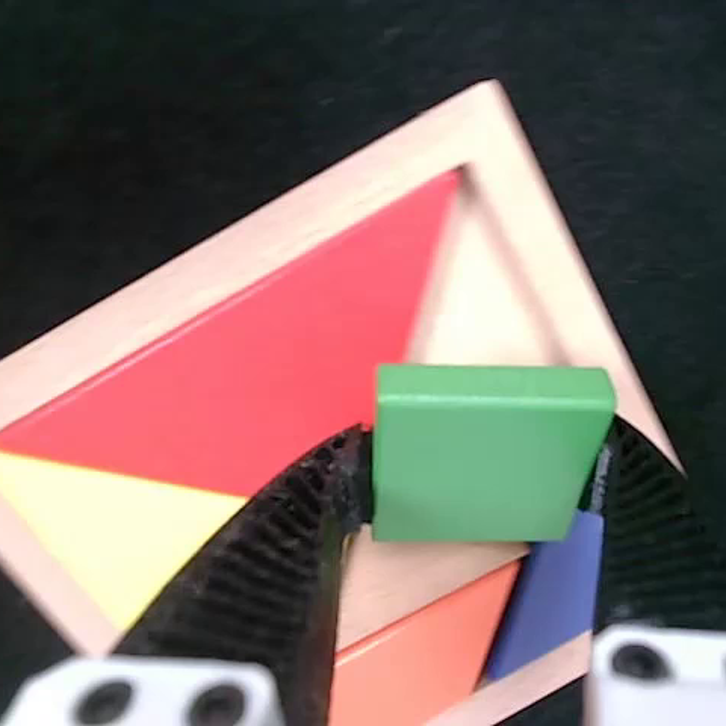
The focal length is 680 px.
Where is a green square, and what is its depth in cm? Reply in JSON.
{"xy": [484, 452], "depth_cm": 11.9}
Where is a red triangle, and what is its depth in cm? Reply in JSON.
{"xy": [226, 400], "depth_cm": 13.2}
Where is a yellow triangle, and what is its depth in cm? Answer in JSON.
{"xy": [121, 533], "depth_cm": 13.6}
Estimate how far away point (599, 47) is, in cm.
13.1
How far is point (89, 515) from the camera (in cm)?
13.4
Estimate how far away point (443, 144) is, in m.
0.126
